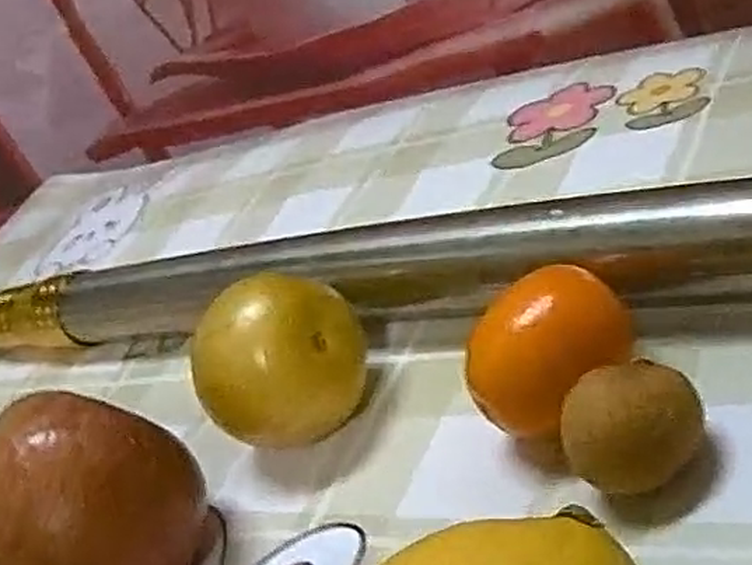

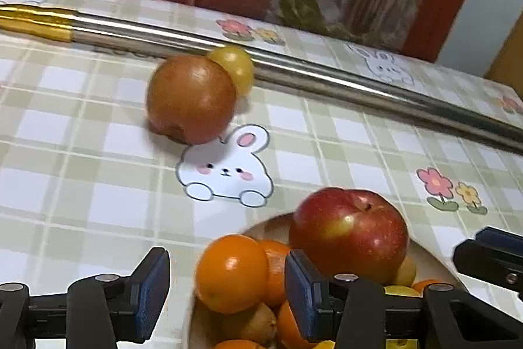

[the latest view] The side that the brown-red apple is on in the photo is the right.
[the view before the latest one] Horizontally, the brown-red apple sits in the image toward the left.
